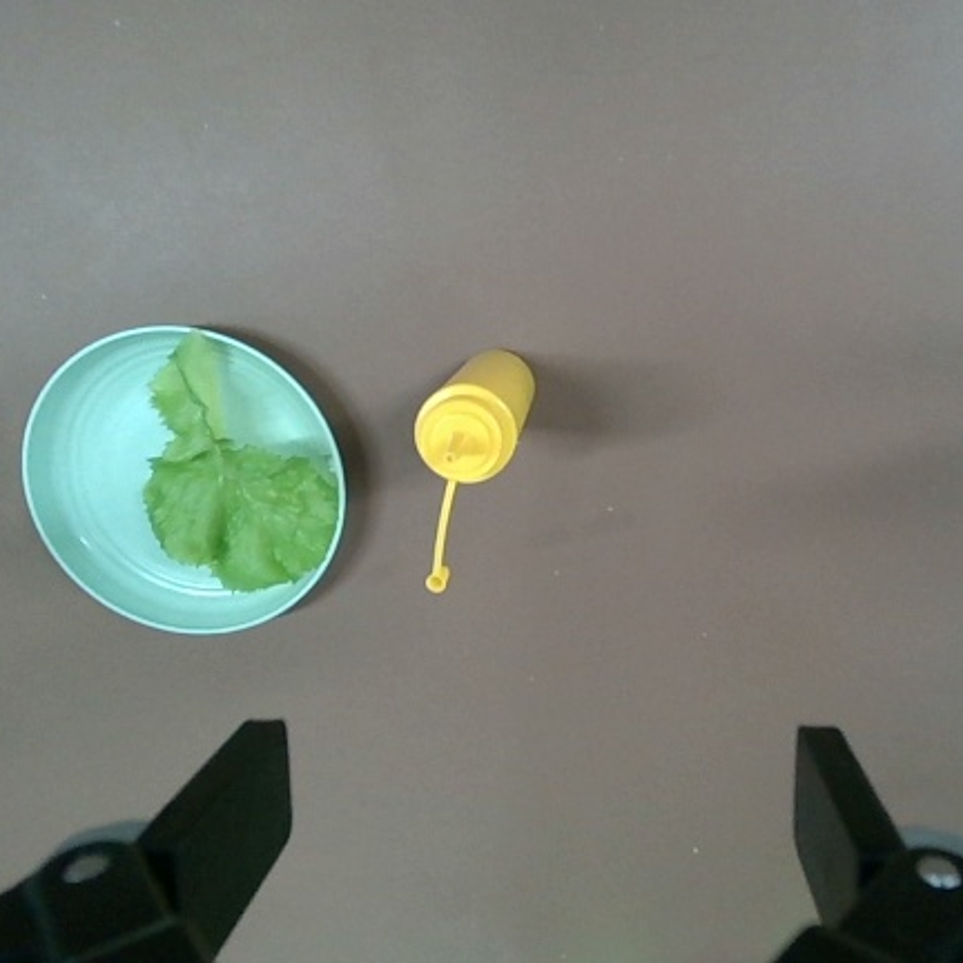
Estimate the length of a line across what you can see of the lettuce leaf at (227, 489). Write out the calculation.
Physical span ≈ 14.2 cm
Edge pixels: (151, 402), (302, 575)
Span in pixels = √((302 - 151)² + (575 - 402)²) = 230 px
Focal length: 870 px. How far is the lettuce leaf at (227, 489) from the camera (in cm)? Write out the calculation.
Distance from the camera = focal length × physical span / span in pixels = 870 × 14.2 / 230 = 53.7 cm
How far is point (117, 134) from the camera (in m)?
0.508
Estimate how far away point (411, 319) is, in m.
0.533
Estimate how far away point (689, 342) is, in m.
0.535
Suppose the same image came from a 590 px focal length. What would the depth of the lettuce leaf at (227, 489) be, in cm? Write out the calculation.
Distance from the camera = focal length × physical span / span in pixels = 590 × 14.2 / 230 = 36.4 cm
